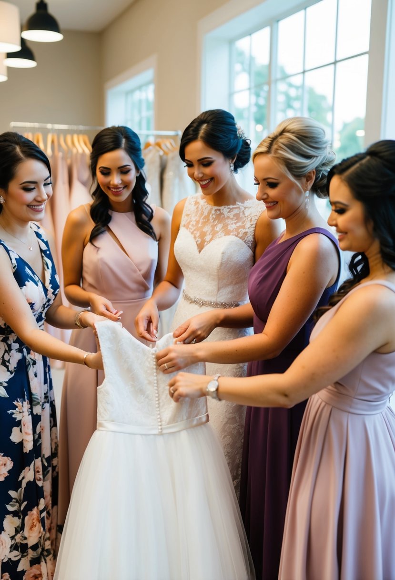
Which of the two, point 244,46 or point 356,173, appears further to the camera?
point 244,46

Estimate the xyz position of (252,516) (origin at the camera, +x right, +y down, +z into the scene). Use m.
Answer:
(0.18, 0.73, 1.75)

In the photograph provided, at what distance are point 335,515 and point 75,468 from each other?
4.34 ft

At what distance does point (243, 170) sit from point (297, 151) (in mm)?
1783

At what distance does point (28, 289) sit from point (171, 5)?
3.40 metres

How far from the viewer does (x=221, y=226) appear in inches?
80.6

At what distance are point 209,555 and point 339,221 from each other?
90 cm

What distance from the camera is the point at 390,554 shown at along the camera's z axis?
127cm

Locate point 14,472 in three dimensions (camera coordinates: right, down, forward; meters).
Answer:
(-0.60, 0.60, 1.79)

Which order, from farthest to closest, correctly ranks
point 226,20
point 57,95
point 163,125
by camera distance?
point 57,95, point 163,125, point 226,20

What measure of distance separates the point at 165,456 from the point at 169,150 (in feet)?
9.54

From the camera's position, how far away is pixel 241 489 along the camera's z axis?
1.85 metres

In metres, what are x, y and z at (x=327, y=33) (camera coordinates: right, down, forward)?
(0.69, -1.37, 2.90)

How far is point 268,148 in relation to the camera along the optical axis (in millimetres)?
1553

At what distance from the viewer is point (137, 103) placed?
5.98 meters

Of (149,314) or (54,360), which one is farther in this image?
(54,360)

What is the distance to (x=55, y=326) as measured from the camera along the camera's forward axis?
2053 millimetres

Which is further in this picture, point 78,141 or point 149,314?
point 78,141

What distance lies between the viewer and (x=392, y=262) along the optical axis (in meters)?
1.21

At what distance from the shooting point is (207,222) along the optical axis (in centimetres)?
210

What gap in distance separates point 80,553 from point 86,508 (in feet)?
0.34

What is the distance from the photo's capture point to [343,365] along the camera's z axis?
3.85ft

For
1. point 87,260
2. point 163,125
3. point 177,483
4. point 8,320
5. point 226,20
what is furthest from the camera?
point 163,125
